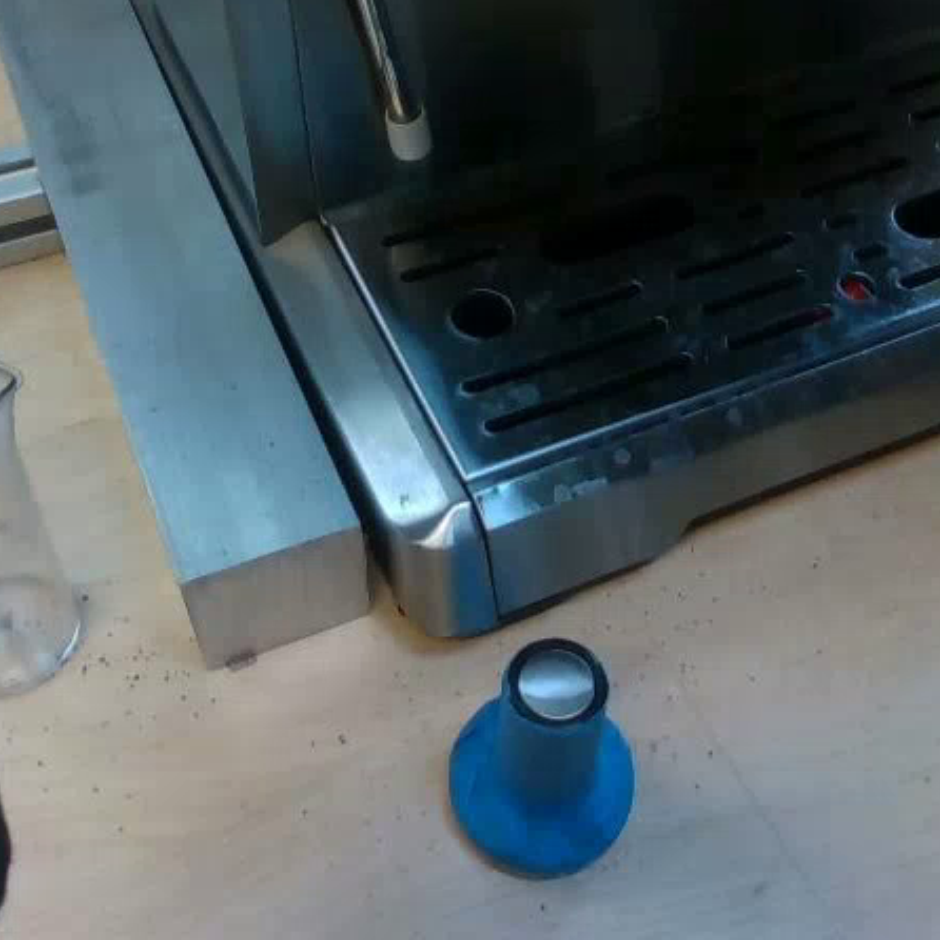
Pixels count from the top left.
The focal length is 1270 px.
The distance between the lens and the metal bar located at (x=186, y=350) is 14.8 in.
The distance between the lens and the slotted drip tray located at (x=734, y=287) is 15.4 in.
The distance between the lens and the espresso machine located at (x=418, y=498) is 13.6 in.
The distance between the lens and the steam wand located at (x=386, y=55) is 14.2 in.
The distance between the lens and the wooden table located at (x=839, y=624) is 15.3 in.
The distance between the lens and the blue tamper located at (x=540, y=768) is 12.2 in.
